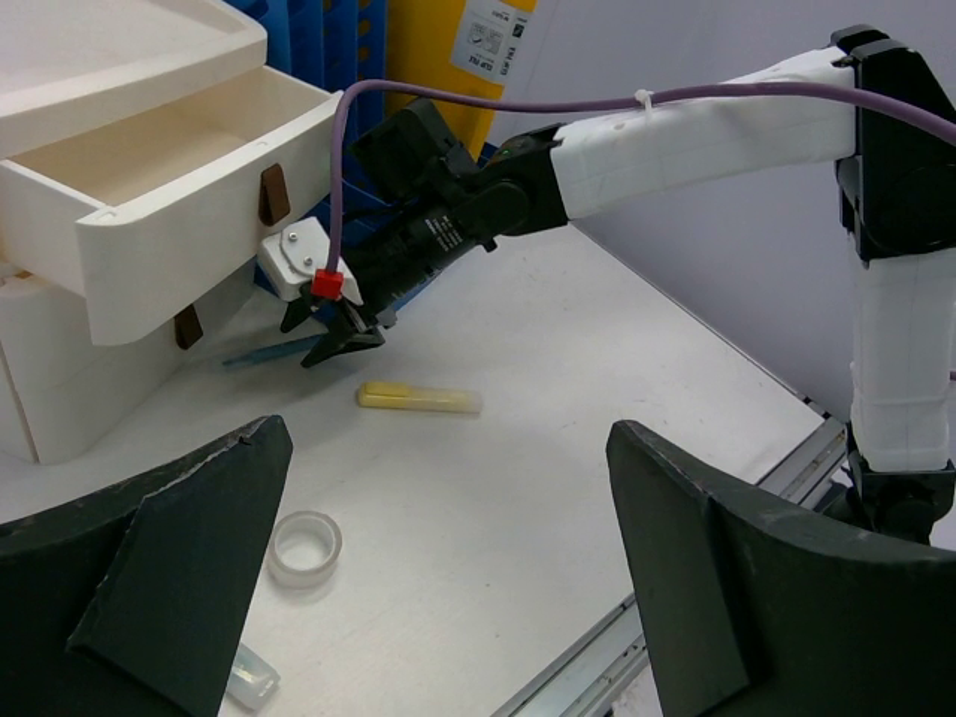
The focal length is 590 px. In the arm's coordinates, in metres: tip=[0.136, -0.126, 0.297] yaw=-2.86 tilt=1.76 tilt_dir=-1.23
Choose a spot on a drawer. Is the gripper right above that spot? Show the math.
Drawer: pixel (135, 212)
Spot straight below the gripper: below the image
Offset right in the image: about -0.144 m
Offset up in the image: about 0.153 m
Image right, in the arm's axes = (cos(yaw), sin(yaw)) = (cos(-2.86), sin(-2.86)) = (-0.961, -0.278)
Image up, in the arm's axes = (-sin(yaw), cos(yaw)) = (0.278, -0.961)
Move = offset right * image right + offset up * image up = -0.144 * (-0.961, -0.278) + 0.153 * (0.278, -0.961) = (0.181, -0.107) m
New position = tip + move = (0.136, -0.126) + (0.181, -0.107) = (0.317, -0.233) m
Length of the move = sqrt(0.181^2 + (-0.107)^2) = 0.210 m
Lined up (within 0.02 m)? 0.210 >= 0.02, so no
